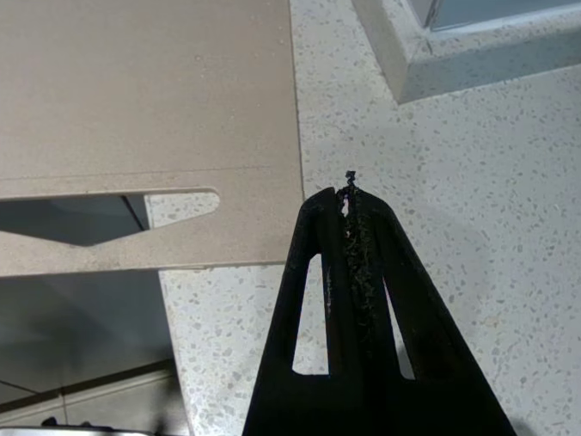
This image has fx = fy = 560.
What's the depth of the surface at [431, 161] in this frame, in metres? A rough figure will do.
0.34
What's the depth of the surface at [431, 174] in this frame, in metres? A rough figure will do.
0.33
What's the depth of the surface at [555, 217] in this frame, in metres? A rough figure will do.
0.32
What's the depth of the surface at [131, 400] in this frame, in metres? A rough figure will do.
1.10
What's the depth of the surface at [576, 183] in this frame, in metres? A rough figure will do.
0.33
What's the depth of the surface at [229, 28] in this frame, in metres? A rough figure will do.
0.38
